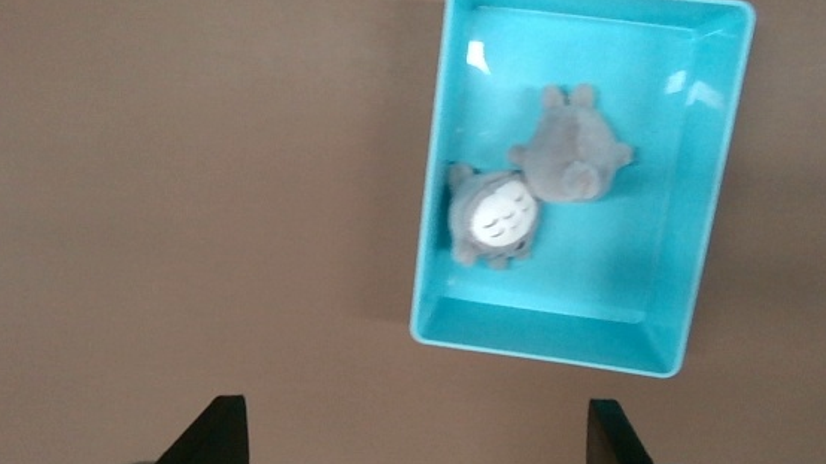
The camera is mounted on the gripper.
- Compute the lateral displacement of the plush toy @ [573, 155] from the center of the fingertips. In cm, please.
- right 10.7 cm
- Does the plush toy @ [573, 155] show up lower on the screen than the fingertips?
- no
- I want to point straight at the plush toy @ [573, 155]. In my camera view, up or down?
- up
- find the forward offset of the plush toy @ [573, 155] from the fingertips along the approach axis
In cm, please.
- 31.2 cm
